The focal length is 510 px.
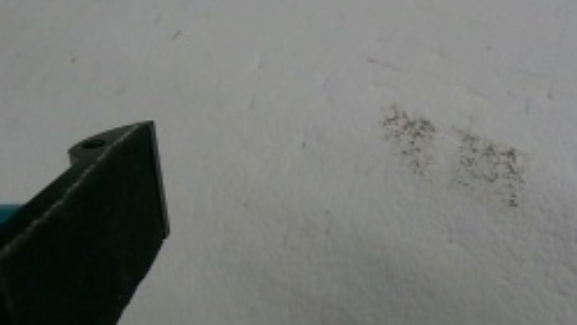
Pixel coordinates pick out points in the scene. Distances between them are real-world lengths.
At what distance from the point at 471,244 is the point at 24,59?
0.196 metres

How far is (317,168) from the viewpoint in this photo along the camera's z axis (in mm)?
170

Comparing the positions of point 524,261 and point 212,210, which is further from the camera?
point 212,210

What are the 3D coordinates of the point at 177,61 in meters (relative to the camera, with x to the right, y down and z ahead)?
(-0.044, -0.041, 0.207)

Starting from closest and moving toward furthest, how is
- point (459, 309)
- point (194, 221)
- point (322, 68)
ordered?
point (459, 309) → point (194, 221) → point (322, 68)

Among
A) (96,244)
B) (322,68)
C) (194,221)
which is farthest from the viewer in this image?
(322,68)

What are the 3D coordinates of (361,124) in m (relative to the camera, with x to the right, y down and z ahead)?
(0.026, -0.014, 0.175)

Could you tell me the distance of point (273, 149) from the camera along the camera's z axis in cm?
17.8

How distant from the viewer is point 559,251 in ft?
0.461

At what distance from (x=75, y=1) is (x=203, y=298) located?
6.22 inches

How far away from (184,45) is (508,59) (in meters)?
0.128

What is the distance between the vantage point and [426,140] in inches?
6.57

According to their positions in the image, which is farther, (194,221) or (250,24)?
(250,24)

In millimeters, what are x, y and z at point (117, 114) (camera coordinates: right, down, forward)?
(-64, -19, 199)

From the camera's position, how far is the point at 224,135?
0.185 meters

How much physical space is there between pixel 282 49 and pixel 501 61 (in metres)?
0.084

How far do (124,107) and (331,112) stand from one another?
0.264ft

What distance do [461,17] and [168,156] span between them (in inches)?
4.84

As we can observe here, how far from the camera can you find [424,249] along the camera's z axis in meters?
0.150

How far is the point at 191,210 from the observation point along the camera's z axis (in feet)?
0.568

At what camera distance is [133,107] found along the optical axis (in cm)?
20.0

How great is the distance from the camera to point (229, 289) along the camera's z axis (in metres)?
0.158

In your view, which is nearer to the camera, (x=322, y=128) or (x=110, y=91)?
(x=322, y=128)
